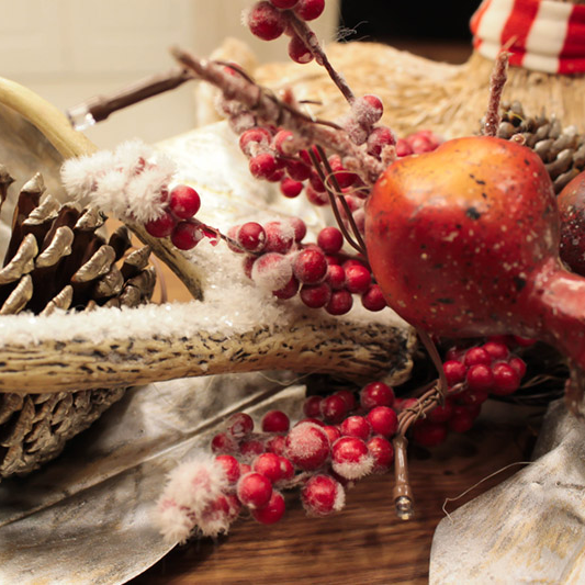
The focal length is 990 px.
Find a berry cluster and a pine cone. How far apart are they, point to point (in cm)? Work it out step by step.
Berry cluster: pixel (304, 266), depth ≈ 29.6 cm
Pine cone: pixel (551, 143), depth ≈ 34.5 cm
Gap in the image plane ≈ 10.1 cm
Depth gap = 34.5 - 29.6 = 4.9 cm
Straight-line distance = √(gap in the image plane² + depth gap²) = √(10.1² + 4.9²) = 11.2 cm
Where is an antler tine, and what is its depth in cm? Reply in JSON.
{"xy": [79, 148], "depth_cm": 32.6}
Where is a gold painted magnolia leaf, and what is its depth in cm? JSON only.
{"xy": [53, 498], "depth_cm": 30.4}
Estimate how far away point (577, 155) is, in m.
0.350
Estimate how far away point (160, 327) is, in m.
0.283
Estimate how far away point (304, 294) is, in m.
0.305
